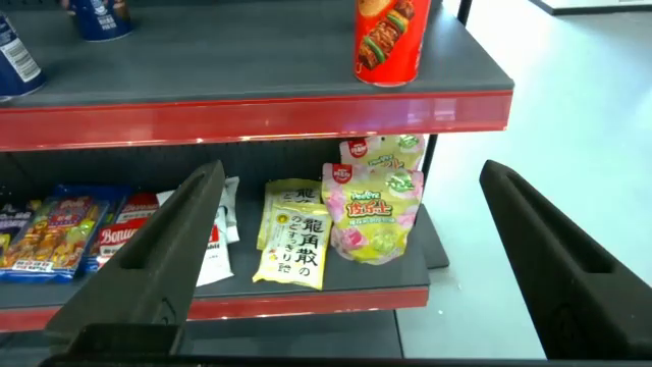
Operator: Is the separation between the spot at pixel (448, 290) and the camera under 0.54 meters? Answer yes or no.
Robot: No
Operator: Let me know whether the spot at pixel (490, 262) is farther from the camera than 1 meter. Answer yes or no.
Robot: Yes
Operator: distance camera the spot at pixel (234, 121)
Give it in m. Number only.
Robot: 0.32
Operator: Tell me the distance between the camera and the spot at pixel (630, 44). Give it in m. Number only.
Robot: 2.64
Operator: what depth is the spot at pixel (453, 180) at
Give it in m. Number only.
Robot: 1.61
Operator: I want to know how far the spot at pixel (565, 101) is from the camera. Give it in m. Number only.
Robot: 2.10
